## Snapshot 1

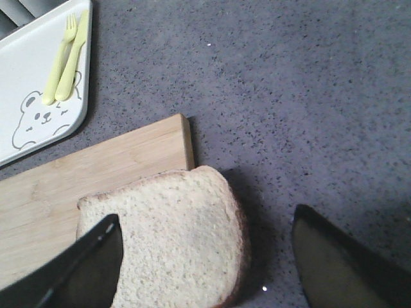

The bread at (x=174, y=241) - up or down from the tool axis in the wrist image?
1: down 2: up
1: down
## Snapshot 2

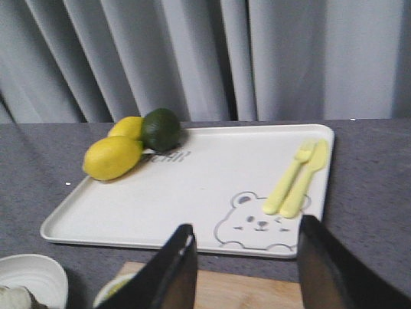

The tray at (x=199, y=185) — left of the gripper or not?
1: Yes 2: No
1: Yes
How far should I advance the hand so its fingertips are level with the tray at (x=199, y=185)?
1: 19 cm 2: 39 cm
2: 39 cm
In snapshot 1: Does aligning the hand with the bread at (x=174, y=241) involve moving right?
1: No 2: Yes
1: No
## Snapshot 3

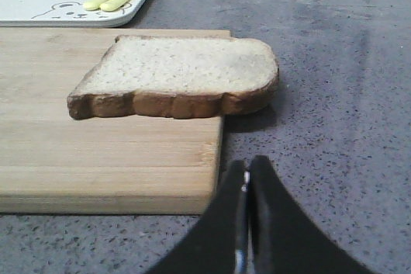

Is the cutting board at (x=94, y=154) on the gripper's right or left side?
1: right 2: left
2: left
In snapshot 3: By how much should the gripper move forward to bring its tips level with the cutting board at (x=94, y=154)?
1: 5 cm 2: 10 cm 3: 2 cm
2: 10 cm
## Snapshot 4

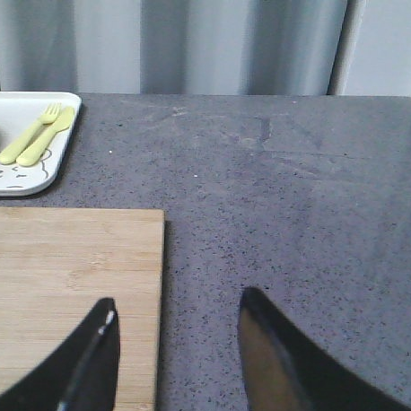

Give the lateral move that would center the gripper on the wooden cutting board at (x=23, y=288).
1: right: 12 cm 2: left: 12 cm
2: left: 12 cm
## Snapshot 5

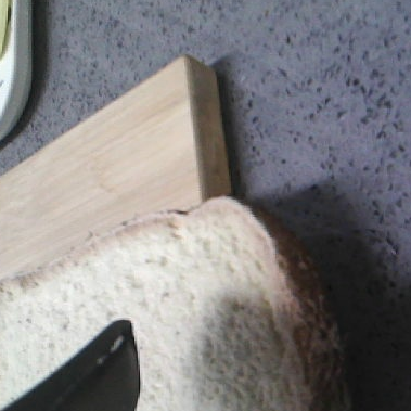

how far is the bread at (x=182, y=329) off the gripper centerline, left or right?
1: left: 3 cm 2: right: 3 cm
1: left: 3 cm
